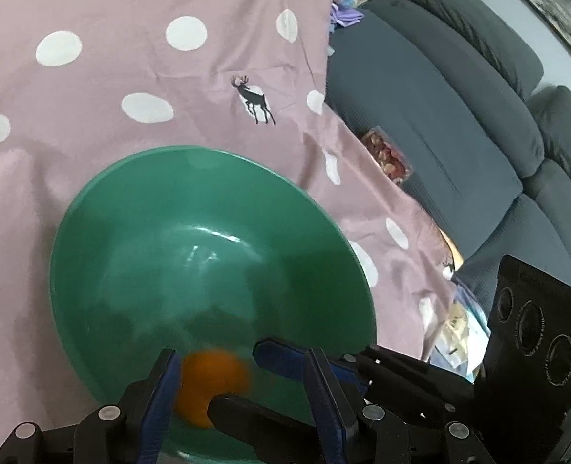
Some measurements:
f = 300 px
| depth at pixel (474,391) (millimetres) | 119 |
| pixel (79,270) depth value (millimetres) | 140 |
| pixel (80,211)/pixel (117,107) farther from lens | pixel (117,107) |
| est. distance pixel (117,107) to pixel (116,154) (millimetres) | 86 |
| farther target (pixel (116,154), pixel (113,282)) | pixel (116,154) |
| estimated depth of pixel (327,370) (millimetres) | 95 |
